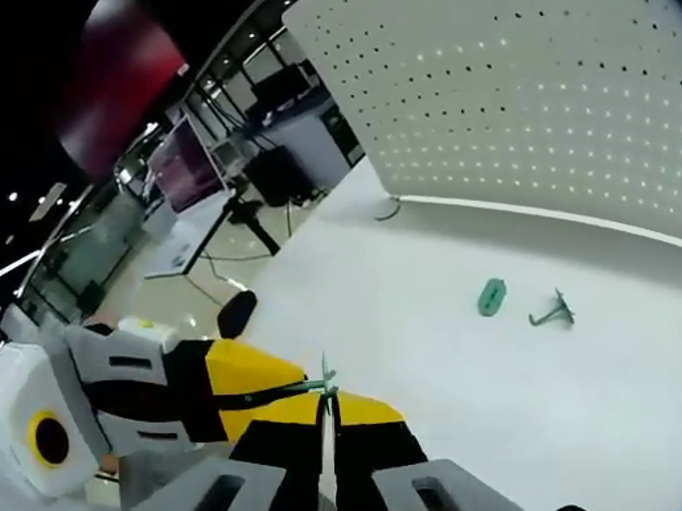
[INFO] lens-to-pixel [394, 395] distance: 25.9 centimetres
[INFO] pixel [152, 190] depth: 367.4 centimetres
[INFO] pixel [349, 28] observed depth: 26.5 centimetres
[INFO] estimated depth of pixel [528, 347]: 21.8 centimetres
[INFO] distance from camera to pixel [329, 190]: 259.2 centimetres
